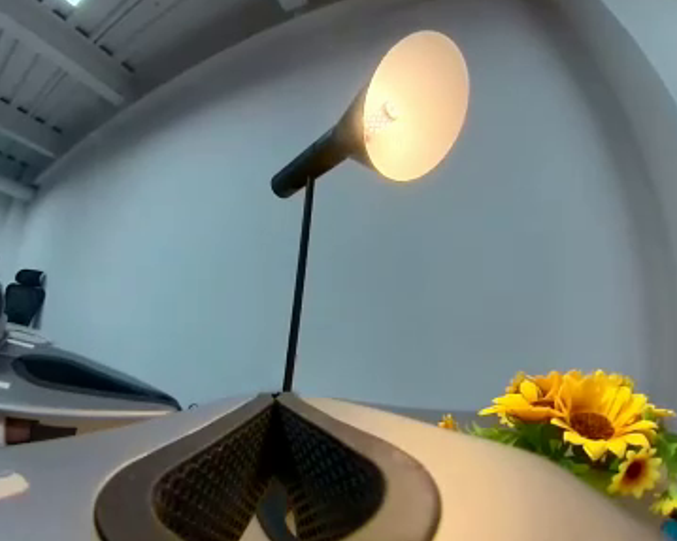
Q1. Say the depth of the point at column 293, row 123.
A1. Its depth is about 116.6 centimeters.

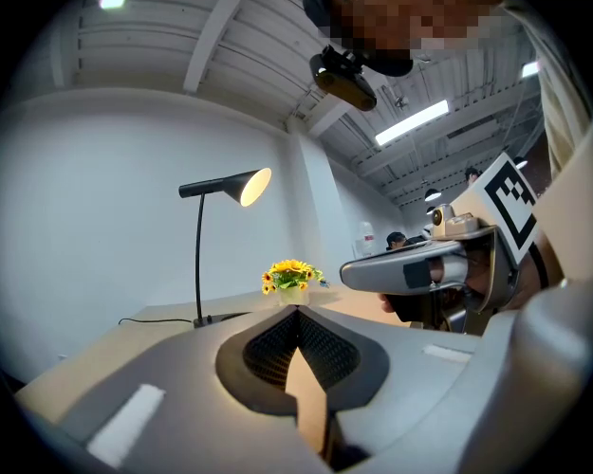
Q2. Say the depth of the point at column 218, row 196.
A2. Its depth is about 101.5 centimeters.

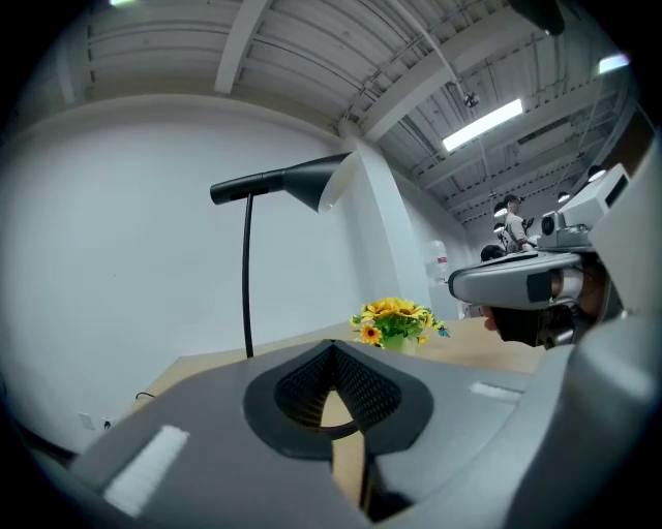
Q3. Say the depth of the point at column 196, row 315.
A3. Its depth is about 58.6 centimeters.

